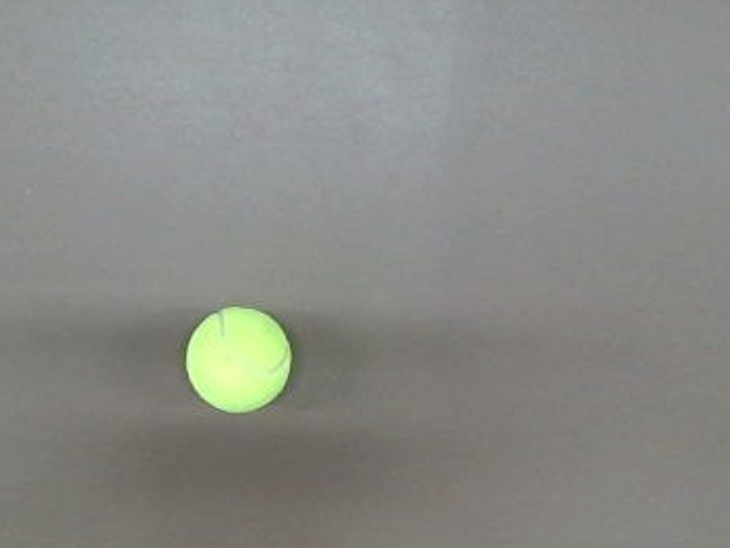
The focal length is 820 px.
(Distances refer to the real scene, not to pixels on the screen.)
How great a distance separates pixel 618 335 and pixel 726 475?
0.13m

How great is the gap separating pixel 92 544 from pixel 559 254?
0.38 meters

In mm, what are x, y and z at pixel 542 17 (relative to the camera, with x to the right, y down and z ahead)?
(110, -160, 530)

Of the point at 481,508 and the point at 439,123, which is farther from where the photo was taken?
the point at 481,508

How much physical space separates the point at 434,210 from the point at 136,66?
0.21 metres

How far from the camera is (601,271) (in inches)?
21.99

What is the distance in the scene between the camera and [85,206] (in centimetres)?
51.7

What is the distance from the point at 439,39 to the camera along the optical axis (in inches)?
20.66

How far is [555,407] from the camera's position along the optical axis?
1.866ft

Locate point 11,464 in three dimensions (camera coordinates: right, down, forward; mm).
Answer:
(-242, 130, 536)

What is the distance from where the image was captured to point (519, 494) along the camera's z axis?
57.5cm

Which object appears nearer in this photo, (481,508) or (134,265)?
(134,265)

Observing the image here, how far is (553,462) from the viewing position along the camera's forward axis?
57.4cm

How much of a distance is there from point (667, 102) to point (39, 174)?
0.41m

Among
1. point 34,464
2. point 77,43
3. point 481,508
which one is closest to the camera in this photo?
point 77,43

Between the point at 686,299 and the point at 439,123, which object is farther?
the point at 686,299

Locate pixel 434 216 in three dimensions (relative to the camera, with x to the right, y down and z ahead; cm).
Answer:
(4.4, -3.7, 54.2)

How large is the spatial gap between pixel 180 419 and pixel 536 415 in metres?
0.24

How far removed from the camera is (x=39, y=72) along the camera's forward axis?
19.75 inches

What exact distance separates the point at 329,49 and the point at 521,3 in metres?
0.12

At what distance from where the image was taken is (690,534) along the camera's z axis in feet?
1.94

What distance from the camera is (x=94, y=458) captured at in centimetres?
54.2

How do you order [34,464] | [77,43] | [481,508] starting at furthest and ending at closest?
[481,508] → [34,464] → [77,43]
